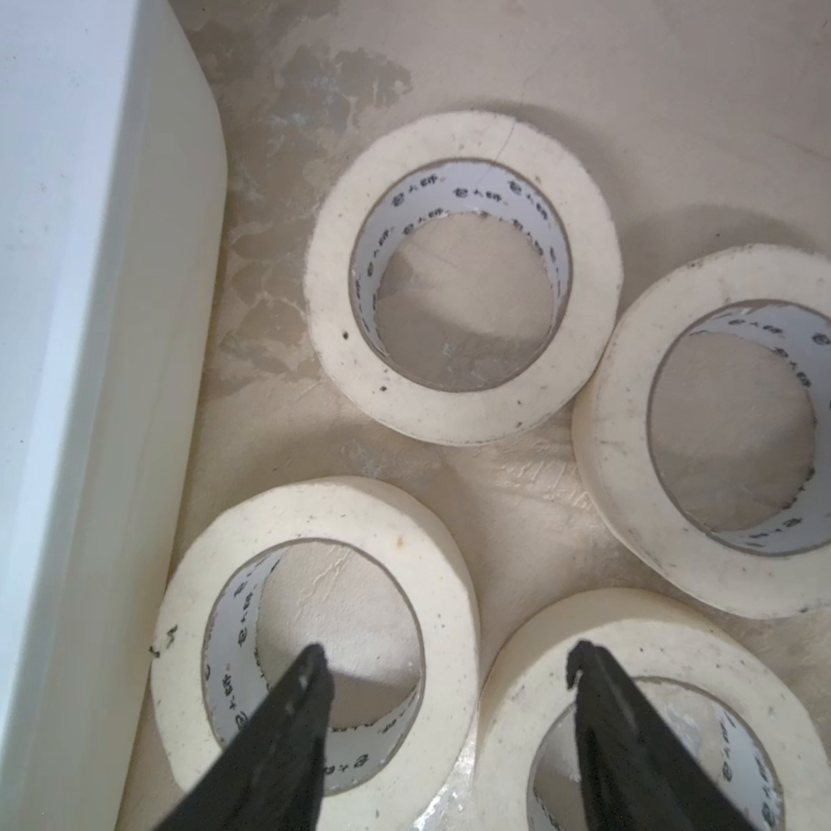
In a swap of the masking tape roll @ (x=459, y=163) and the removed roll @ (x=769, y=296), is the masking tape roll @ (x=459, y=163)'s trip across the image toward the left or right? right
After turning the image 90 degrees clockwise, is the masking tape roll @ (x=459, y=163) above or below the removed roll @ (x=769, y=296)? above
If this photo were flipped upside down, would the masking tape roll @ (x=459, y=163) appear below the removed roll @ (x=769, y=296)? yes
